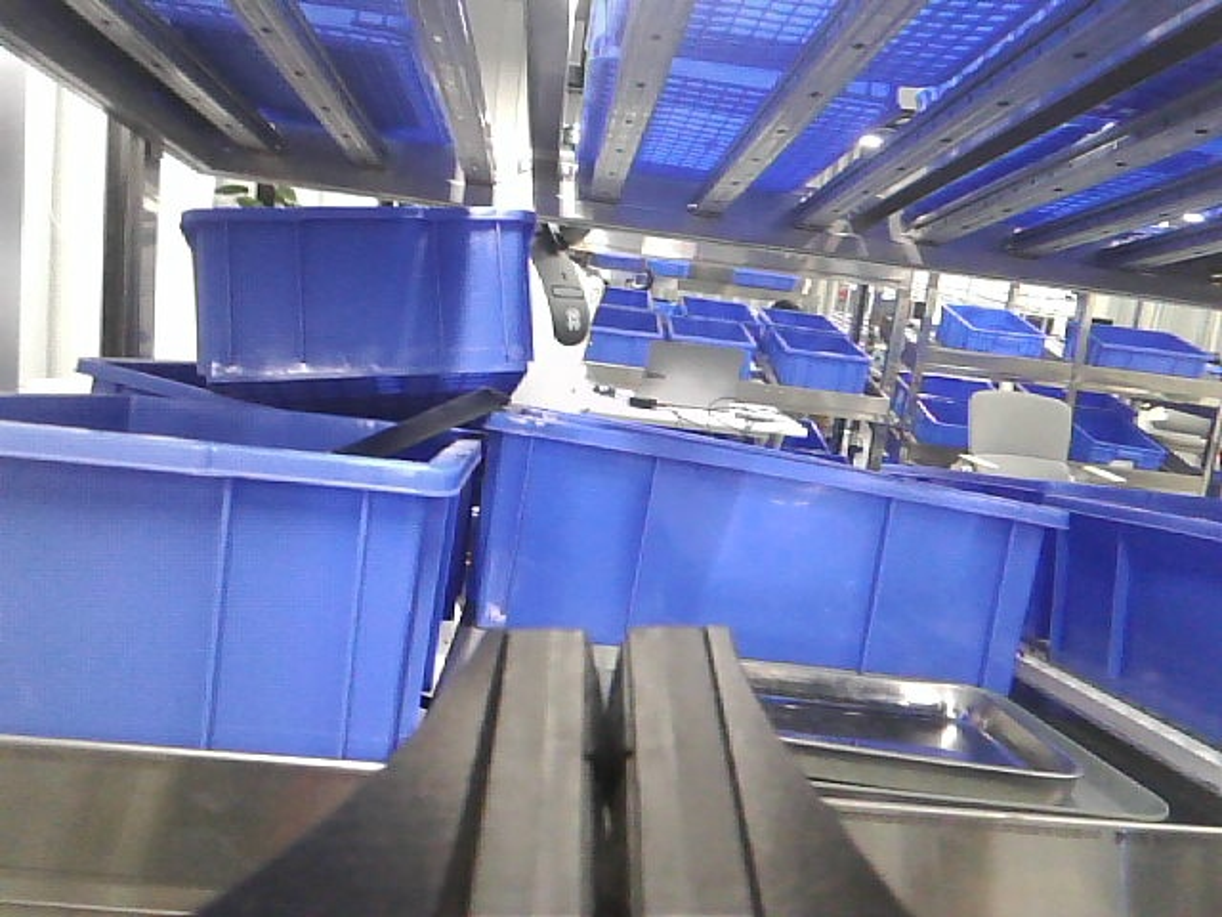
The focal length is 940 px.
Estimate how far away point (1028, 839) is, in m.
0.47
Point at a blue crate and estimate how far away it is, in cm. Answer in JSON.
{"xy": [617, 526], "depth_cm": 75.2}
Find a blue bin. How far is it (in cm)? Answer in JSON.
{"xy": [409, 295], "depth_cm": 97.4}
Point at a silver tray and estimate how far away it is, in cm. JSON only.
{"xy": [867, 730], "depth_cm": 68.2}
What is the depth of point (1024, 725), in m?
0.66
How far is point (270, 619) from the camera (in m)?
0.49
